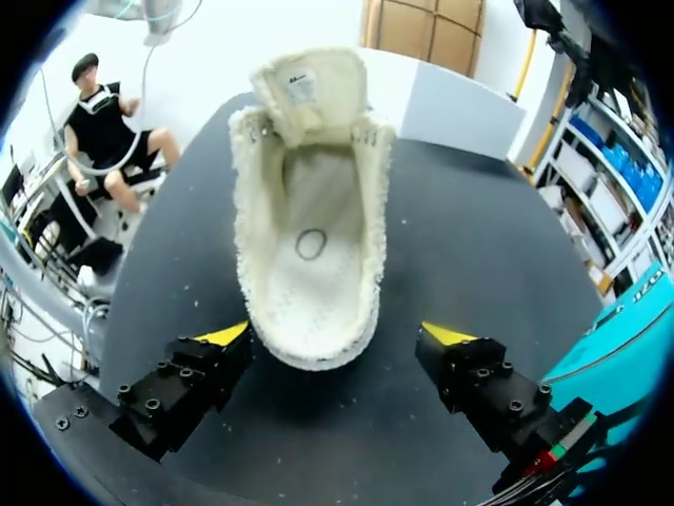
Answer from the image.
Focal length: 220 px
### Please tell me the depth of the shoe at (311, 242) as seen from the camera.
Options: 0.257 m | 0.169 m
0.169 m

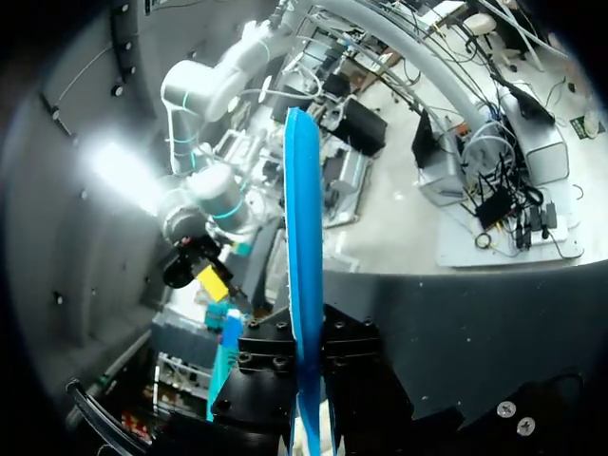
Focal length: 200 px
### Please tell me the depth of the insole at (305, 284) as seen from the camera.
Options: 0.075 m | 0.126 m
0.075 m

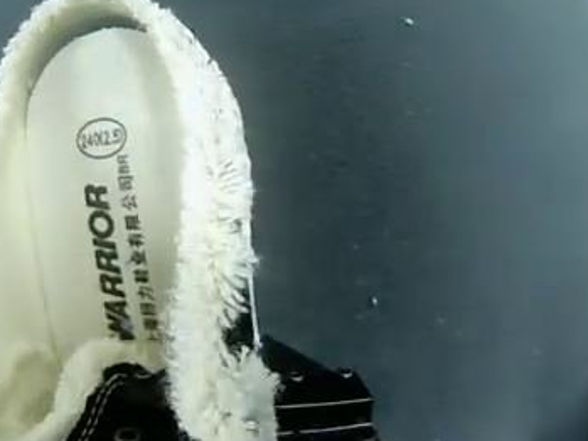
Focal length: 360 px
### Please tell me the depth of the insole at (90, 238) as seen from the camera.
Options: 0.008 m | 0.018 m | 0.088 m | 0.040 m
0.088 m

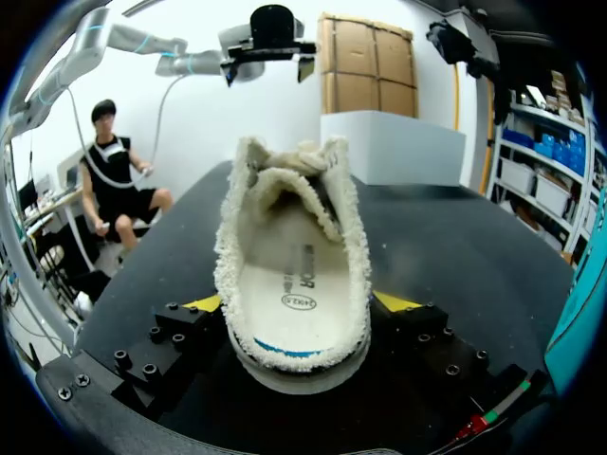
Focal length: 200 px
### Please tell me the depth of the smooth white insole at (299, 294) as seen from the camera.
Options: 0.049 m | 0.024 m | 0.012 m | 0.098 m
0.098 m

